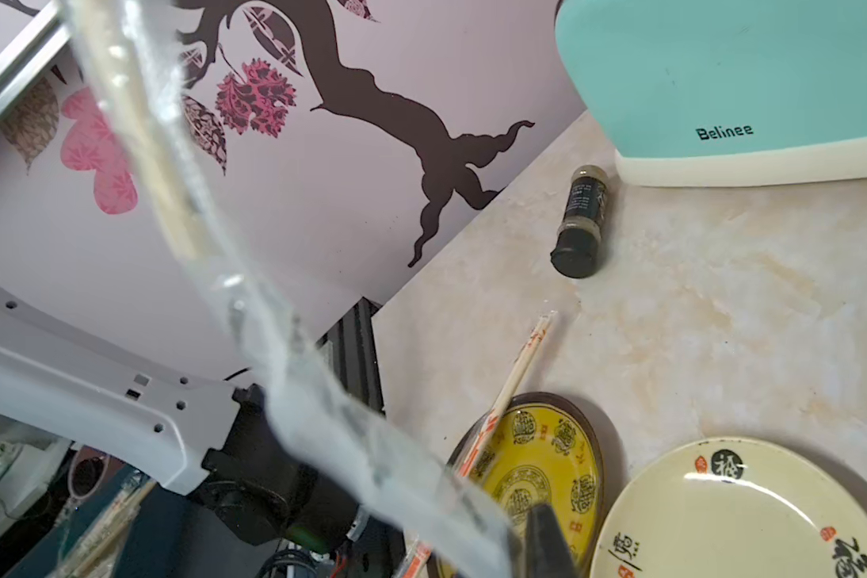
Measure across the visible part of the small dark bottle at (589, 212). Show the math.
Physical span ≈ 11.4 cm
Opposite edges: (571, 278), (602, 169)
Span in pixels = √((602 - 571)² + (278 - 169)²) = 113 px
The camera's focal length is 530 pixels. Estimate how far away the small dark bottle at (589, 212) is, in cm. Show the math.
Distance = focal length × physical span / span in pixels = 530 × 11.4 / 113 = 53.5 cm
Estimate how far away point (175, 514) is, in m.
0.62
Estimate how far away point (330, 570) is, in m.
0.44
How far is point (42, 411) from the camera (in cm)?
33.0
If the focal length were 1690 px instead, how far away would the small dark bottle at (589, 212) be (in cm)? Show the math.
Distance = focal length × physical span / span in pixels = 1690 × 11.4 / 113 = 170.5 cm
